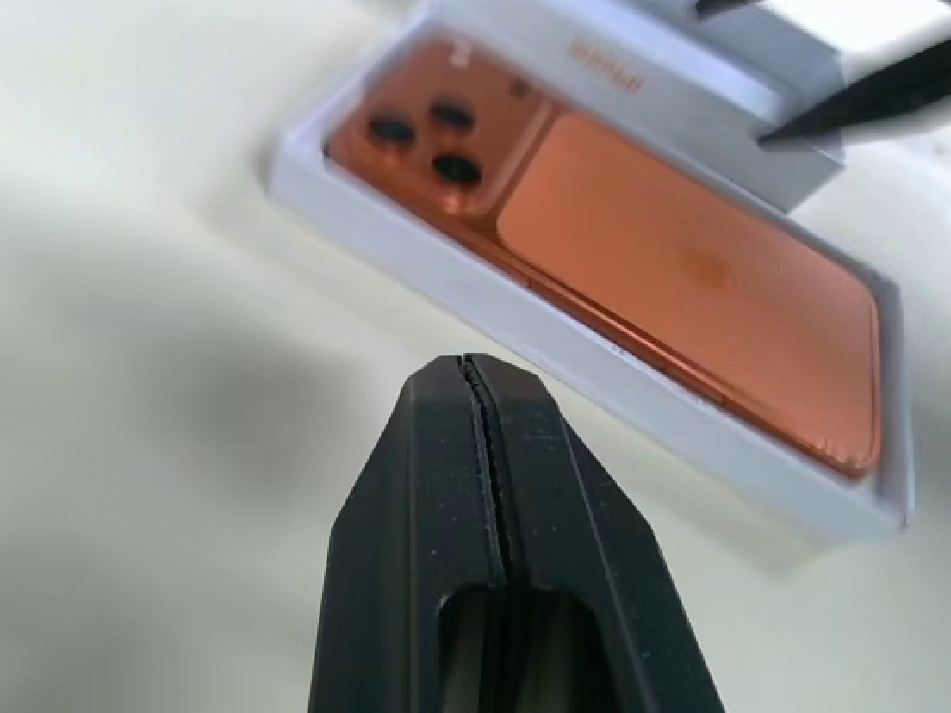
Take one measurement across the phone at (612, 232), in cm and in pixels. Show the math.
True size ≈ 15.4 cm
Edges: (371, 85), (877, 394)
Size in the image = sqrt((877 - 371)^2 + (394 - 85)^2) = 593 px
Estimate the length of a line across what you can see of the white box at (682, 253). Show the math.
True size ≈ 17.9 cm
Edges: (369, 56), (907, 394)
Size in the image = sqrt((907 - 369)^2 + (394 - 56)^2) = 635 px
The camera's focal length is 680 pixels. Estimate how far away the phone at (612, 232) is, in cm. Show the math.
Depth = focal length * true size / size in the image = 680 * 15.4 / 593 = 17.7 cm
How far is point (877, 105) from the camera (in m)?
0.192
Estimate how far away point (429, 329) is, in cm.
17.7
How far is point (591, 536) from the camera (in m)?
0.061
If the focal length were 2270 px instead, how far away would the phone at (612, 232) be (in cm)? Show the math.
Depth = focal length * true size / size in the image = 2270 * 15.4 / 593 = 59.0 cm
